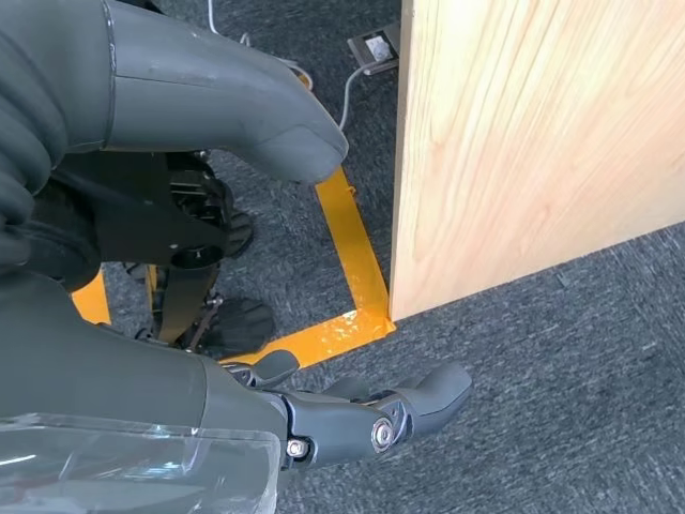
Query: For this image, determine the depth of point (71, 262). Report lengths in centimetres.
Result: roughly 28.1 centimetres
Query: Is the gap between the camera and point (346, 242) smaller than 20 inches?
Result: nope
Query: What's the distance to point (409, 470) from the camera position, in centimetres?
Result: roughly 66.8 centimetres
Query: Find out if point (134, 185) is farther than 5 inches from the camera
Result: yep
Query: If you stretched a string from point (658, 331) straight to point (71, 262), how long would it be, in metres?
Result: roughly 0.801 metres
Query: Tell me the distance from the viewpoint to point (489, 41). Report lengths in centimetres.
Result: roughly 25.3 centimetres
